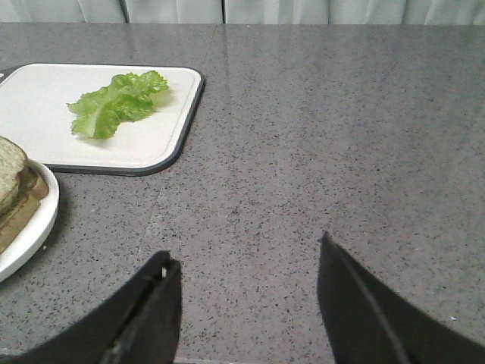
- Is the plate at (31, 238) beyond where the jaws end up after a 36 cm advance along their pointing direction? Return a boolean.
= False
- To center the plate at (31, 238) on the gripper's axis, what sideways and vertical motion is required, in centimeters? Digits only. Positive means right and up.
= -20.0, -11.0
